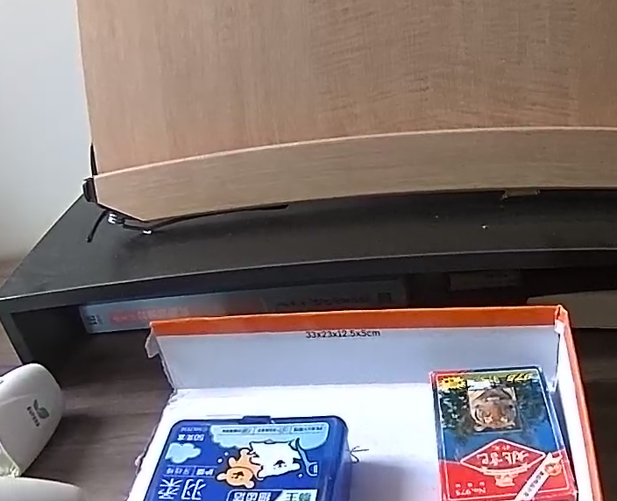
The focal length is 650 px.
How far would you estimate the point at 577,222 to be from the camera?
33.5 cm

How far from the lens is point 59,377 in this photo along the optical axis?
1.412 feet

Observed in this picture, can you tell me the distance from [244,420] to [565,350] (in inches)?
6.18

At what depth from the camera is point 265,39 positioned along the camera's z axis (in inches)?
14.92

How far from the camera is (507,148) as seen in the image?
1.162 ft

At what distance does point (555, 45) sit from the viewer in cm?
34.5

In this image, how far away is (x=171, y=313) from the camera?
1.425 ft

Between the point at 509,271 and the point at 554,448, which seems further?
the point at 509,271

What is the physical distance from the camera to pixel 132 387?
0.403 m

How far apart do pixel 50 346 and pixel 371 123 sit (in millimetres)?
257

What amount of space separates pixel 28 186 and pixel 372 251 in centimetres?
41.1

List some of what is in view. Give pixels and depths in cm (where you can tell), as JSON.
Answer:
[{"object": "blue plastic case", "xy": [248, 483], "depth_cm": 26.8}, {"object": "lid", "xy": [585, 409]}]

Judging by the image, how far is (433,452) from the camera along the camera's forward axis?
0.302 m

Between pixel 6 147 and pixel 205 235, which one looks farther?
pixel 6 147

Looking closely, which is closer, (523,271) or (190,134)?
(523,271)

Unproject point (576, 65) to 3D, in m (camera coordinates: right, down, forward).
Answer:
(0.146, -0.113, 0.345)

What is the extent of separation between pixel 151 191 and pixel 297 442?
0.642 feet

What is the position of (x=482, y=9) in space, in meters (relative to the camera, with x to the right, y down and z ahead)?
(0.092, -0.142, 0.349)
